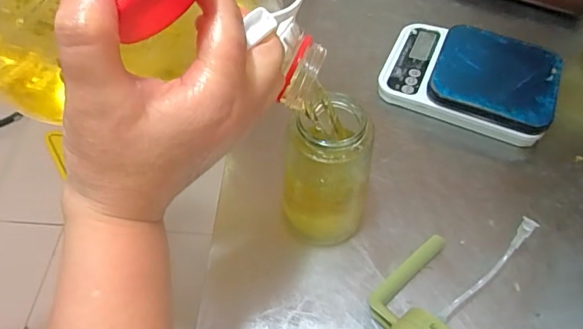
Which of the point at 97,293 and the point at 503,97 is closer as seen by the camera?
the point at 97,293

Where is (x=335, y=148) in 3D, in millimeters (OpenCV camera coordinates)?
(31, -11, 320)

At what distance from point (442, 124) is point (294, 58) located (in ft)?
0.913

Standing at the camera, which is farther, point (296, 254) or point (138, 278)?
point (296, 254)

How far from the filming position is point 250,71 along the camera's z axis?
0.224m

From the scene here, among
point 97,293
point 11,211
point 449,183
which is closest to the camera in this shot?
point 97,293

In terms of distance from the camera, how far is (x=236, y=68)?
0.203 meters

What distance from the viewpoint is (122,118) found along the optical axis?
0.179 meters

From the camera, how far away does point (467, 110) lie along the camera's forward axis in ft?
1.591

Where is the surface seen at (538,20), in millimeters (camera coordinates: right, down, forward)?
(341, -199, 624)

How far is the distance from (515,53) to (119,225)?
49.1 cm

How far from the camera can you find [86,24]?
6.29 inches

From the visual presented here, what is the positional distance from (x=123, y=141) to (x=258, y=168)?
287mm

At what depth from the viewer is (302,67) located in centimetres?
28.9

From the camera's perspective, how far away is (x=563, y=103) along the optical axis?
21.54 inches

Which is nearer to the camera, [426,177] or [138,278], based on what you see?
[138,278]

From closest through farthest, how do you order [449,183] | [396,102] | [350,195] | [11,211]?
[350,195] → [449,183] → [396,102] → [11,211]

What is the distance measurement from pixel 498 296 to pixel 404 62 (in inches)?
11.01

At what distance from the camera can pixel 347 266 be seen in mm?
411

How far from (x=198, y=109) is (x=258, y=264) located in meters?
0.245

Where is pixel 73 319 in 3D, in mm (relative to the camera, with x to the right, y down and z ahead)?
(-92, 66, 194)

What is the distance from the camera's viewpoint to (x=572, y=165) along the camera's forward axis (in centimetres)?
48.3

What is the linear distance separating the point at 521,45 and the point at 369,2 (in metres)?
0.205
